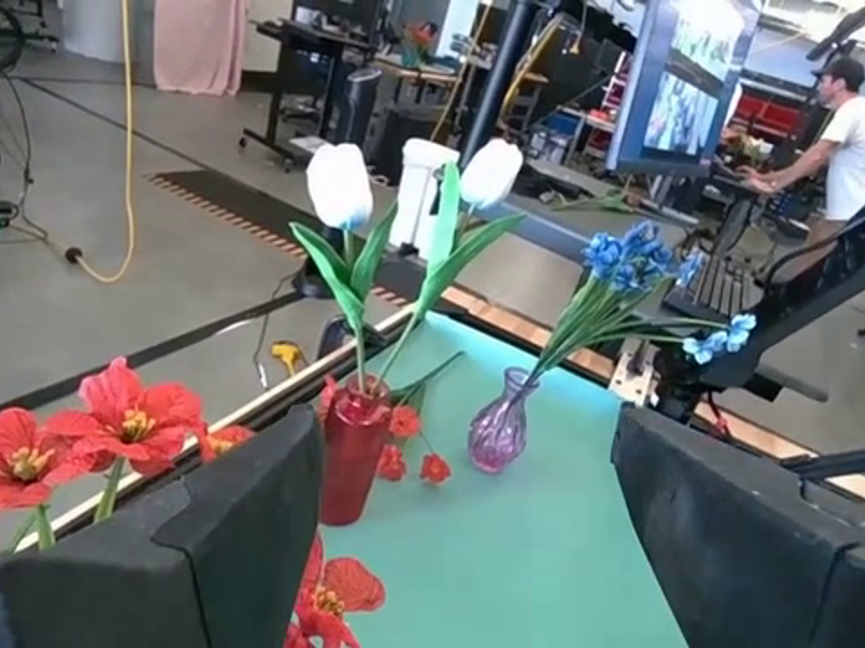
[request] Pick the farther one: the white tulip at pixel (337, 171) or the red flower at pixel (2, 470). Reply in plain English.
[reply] Of the white tulip at pixel (337, 171) and the red flower at pixel (2, 470), the camera is farther from the white tulip.
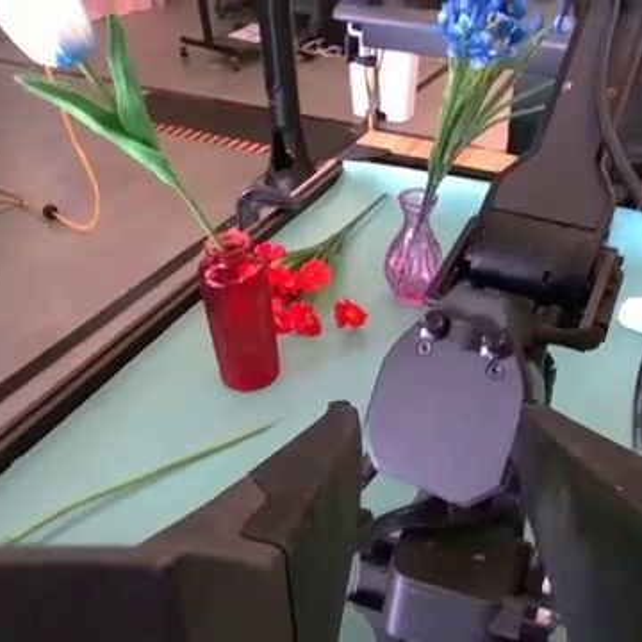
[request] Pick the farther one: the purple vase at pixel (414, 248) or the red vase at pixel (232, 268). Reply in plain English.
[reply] Of the purple vase at pixel (414, 248) and the red vase at pixel (232, 268), the camera is farther from the purple vase.
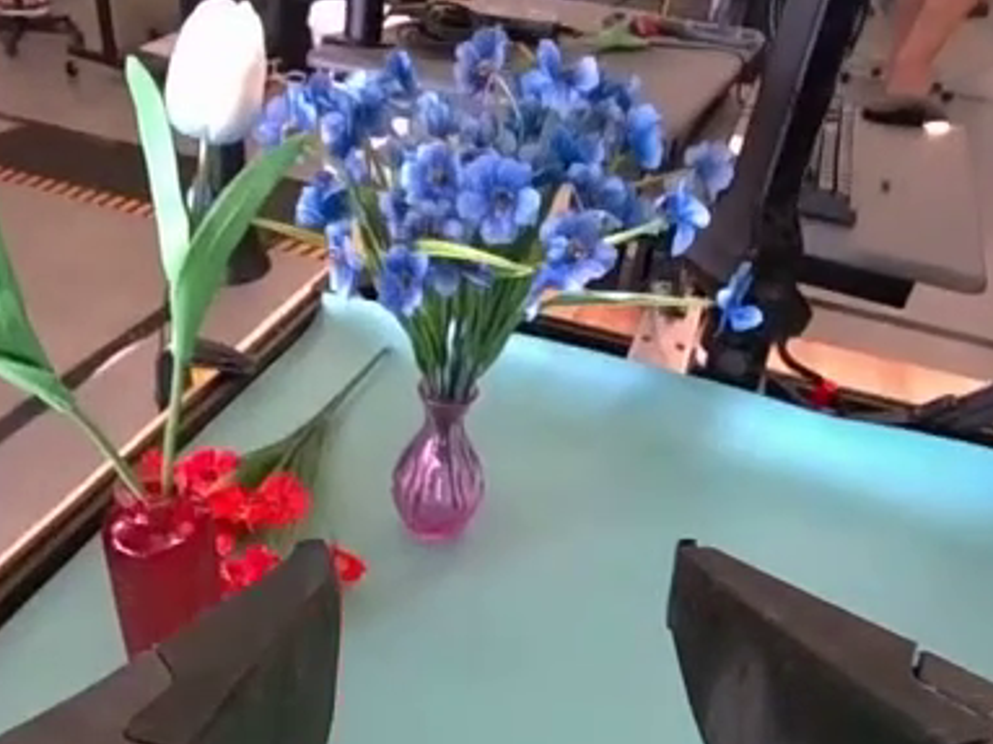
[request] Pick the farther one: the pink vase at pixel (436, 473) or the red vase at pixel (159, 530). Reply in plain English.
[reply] Of the pink vase at pixel (436, 473) and the red vase at pixel (159, 530), the camera is farther from the pink vase.
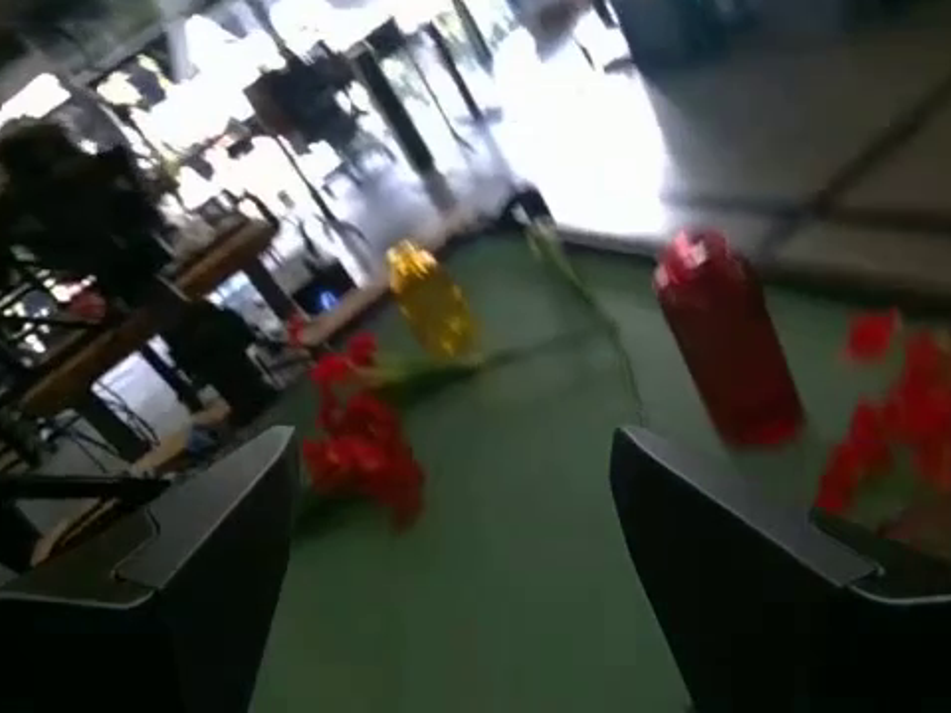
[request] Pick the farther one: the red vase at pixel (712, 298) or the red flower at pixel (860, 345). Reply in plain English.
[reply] Of the red vase at pixel (712, 298) and the red flower at pixel (860, 345), the camera is farther from the red flower.
